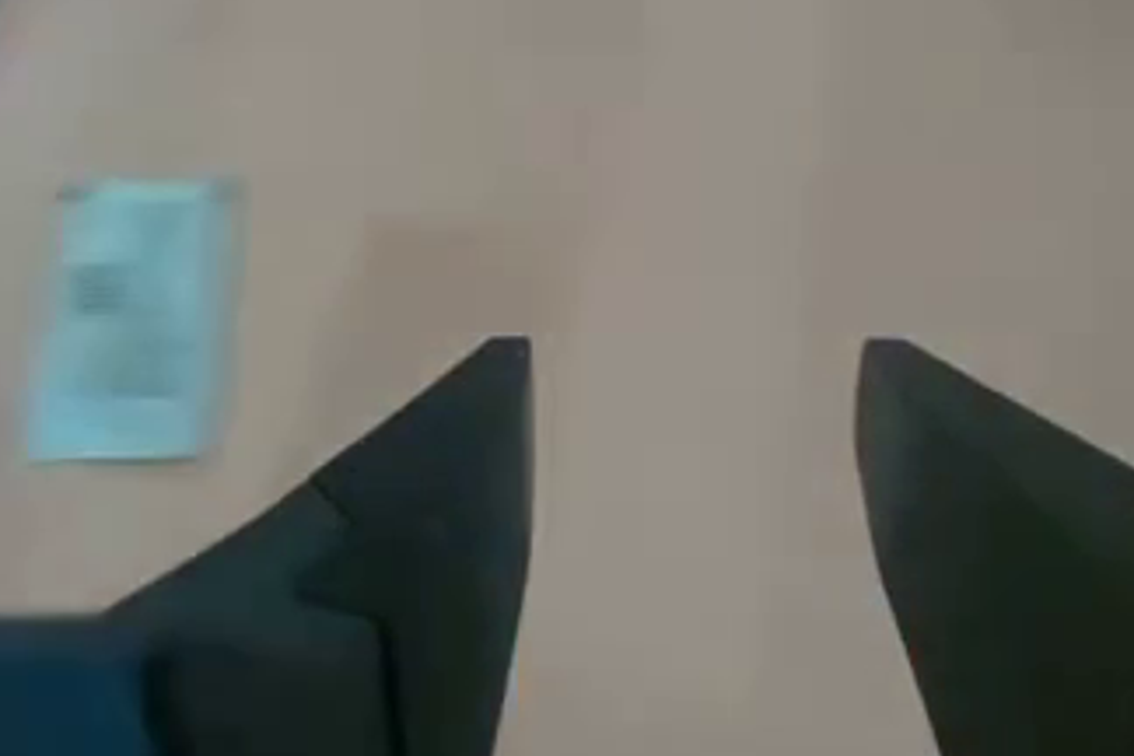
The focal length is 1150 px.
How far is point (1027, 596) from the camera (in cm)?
7.4
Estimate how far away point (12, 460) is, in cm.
21.1
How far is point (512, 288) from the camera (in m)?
0.230
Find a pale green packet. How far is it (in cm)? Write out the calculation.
Pixel: (134, 369)
Edges: (50, 315), (224, 328)
Size in pixels = √((224 − 50)² + (328 − 315)²) = 174 px
Actual size ≈ 3.5 cm
Distance = focal length × actual size / size in pixels = 1150 × 3.5 / 174 = 23.1 cm
